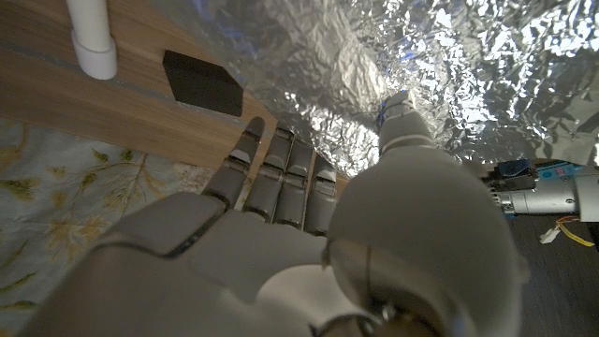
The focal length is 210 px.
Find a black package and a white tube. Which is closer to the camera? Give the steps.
Black package: at (201, 82), depth ≈ 26.5 cm
White tube: at (92, 38), depth ≈ 21.1 cm
Depths: 21.1 < 26.5
Closer to the camera: white tube
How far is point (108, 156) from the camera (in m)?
0.495
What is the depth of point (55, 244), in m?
0.411
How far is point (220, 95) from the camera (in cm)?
28.3
